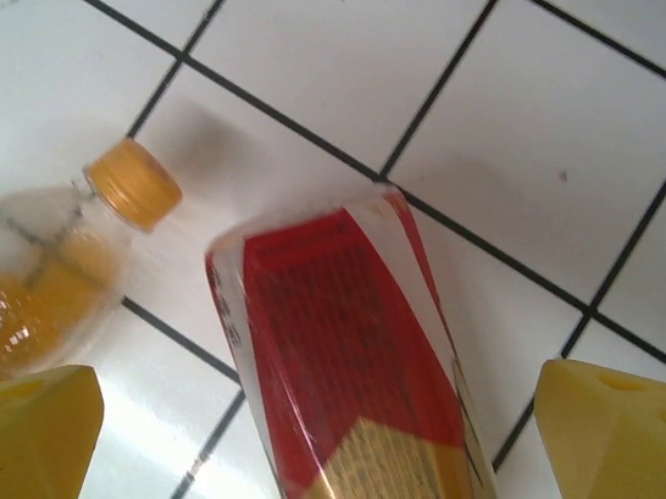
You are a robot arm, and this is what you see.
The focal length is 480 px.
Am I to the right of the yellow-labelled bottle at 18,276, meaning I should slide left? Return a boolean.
True
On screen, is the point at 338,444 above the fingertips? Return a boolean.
False
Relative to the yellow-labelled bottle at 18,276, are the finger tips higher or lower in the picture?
Lower
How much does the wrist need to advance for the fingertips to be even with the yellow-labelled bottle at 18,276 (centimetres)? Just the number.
6.2
